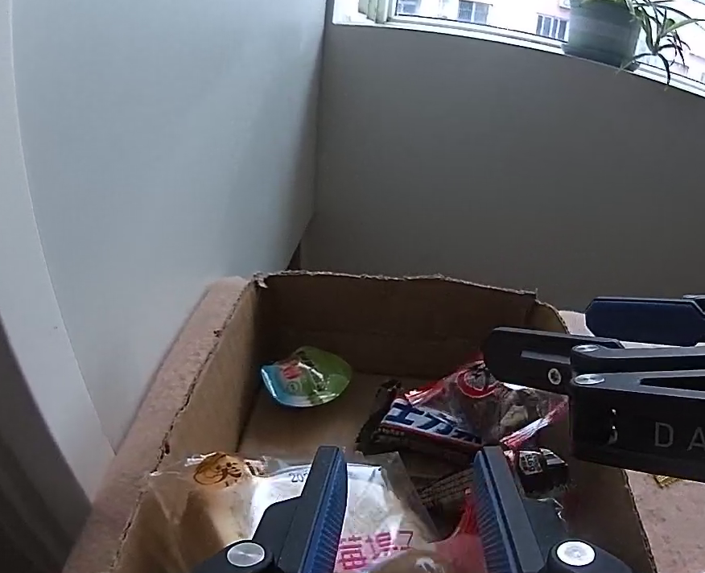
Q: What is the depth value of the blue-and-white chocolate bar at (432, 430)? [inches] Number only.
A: 8.9
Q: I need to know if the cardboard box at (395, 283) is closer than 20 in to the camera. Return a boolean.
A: True
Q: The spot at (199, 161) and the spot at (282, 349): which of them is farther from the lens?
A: spot at (199, 161)
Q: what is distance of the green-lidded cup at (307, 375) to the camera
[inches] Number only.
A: 10.1
